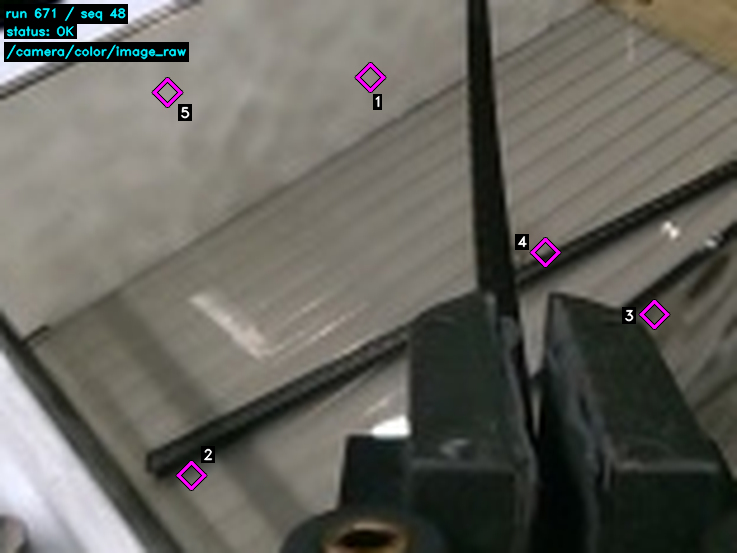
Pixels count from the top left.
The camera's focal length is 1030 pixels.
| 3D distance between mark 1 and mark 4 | 0.083 meters |
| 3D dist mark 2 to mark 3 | 0.131 meters |
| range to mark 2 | 0.263 meters |
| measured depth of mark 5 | 0.288 meters |
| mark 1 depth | 0.332 meters |
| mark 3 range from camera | 0.189 meters |
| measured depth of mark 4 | 0.298 meters |
